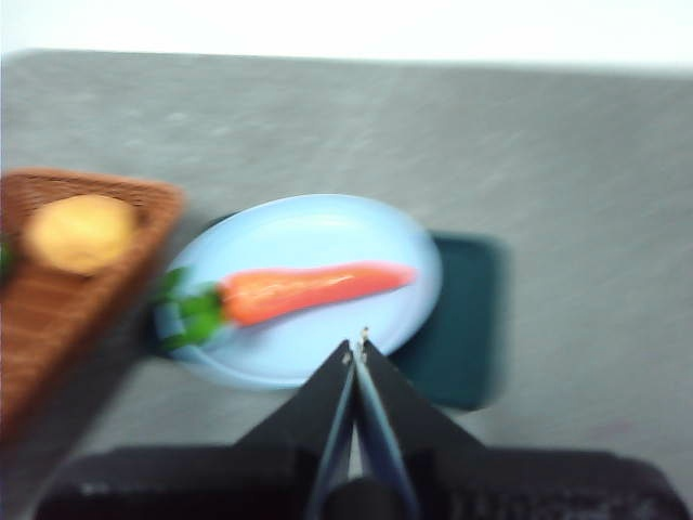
- the point at (180,369) ↔ the plate at (315,244) distance (inches): 6
- the point at (131,126) to the point at (368,238) straight line (inches): 16
- distance camera to the point at (285,339) (inches): 14
- sensor-to-plate at (315,244) distance (inches): 16
- the point at (613,209) camera distance (inches): 17
- depth order the point at (131,126) vs the point at (180,369) - farther: point at (131,126)
